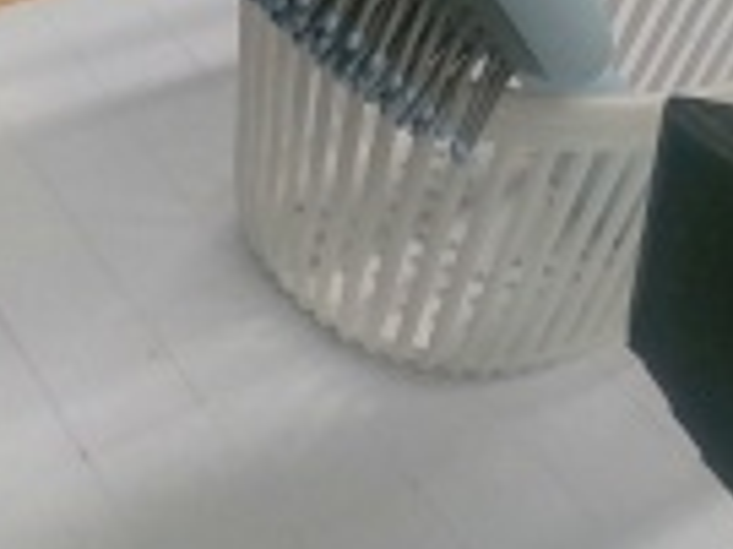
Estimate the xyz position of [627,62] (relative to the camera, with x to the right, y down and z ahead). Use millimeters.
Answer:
(71, -59, 337)

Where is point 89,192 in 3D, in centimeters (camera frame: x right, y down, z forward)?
(-7.4, -2.1, 30.4)

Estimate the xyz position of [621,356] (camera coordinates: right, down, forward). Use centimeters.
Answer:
(6.1, 2.0, 30.1)

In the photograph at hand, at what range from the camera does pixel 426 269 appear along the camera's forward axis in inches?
10.04

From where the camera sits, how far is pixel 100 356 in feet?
0.89

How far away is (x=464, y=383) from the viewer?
287 mm

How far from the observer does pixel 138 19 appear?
1.156 ft

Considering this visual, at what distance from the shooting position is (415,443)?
273mm

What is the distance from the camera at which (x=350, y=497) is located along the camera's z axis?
261 millimetres

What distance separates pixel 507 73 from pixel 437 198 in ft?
0.15

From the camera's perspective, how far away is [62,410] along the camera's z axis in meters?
0.26

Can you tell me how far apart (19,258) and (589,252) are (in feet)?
0.45

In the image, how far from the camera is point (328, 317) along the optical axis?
0.922ft

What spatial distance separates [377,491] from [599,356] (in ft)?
0.23

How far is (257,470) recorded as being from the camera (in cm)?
26.1
